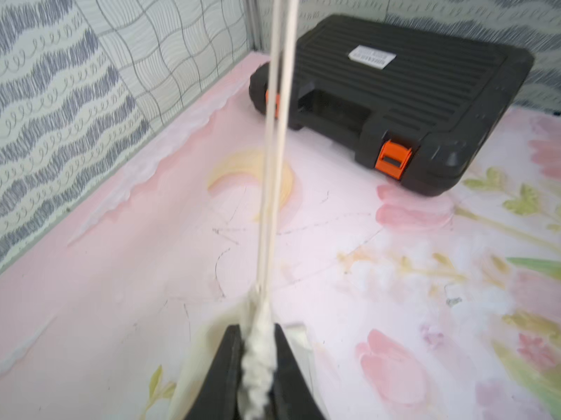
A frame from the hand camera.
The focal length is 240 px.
The black case measures 363 millimeters across.
Measured from the camera, the farther of the black case and the white label is the white label.
